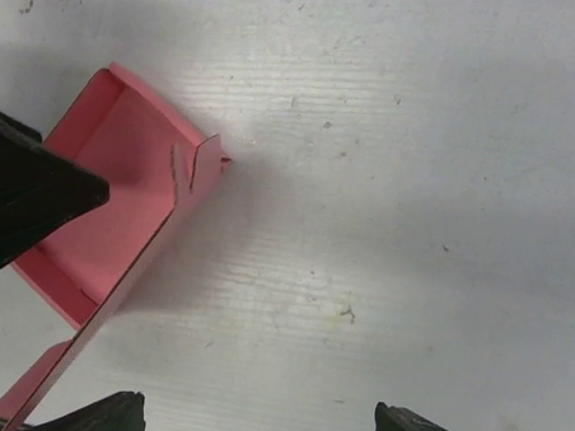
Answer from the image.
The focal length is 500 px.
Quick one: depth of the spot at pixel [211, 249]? 282 mm
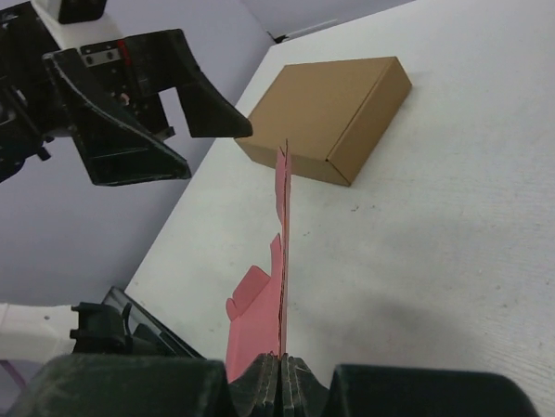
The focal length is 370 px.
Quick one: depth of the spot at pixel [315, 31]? 681 mm
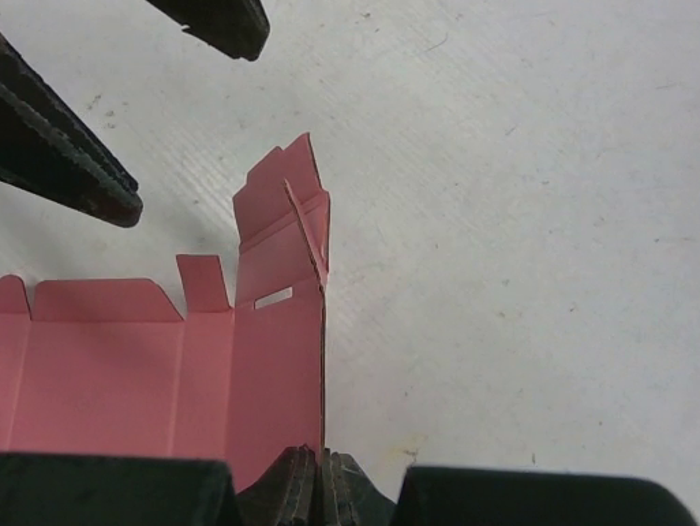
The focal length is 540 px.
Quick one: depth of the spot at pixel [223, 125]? 258 mm
